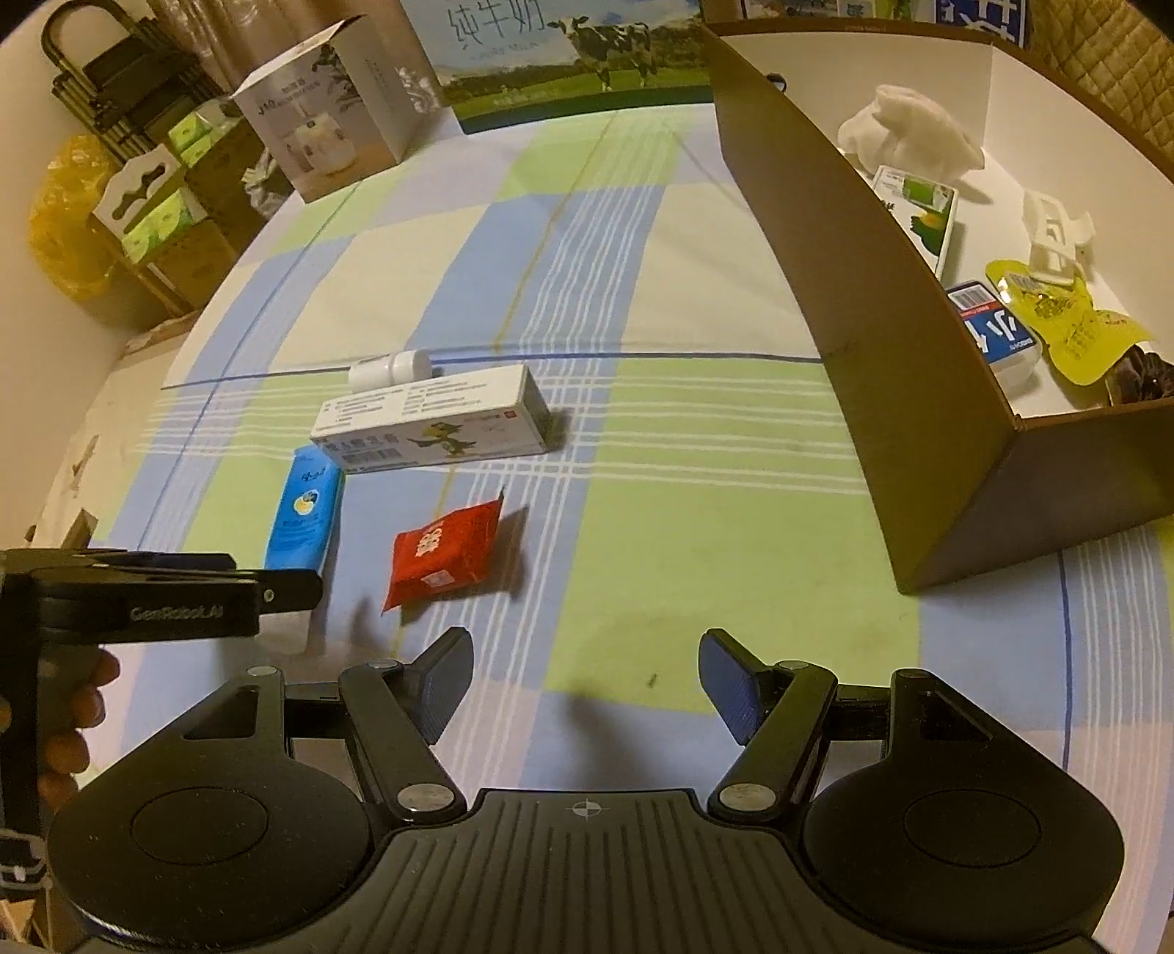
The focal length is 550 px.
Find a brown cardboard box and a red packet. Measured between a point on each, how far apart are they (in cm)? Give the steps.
Brown cardboard box: pixel (843, 293), depth ~ 18.7 cm
Red packet: pixel (447, 557), depth ~ 21.8 cm
Offset in the image plane ~ 18.8 cm
Depth offset = 21.8 - 18.7 = 3.1 cm
Straight-line distance = sqrt(offset in the image plane**2 + depth offset**2) = sqrt(18.8**2 + 3.1**2) = 19.1 cm
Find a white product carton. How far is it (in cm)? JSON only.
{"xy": [330, 110], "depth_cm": 41.0}
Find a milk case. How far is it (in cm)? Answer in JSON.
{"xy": [573, 58], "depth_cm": 38.0}
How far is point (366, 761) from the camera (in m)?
0.07
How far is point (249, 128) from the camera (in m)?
0.87
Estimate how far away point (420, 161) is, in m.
0.48
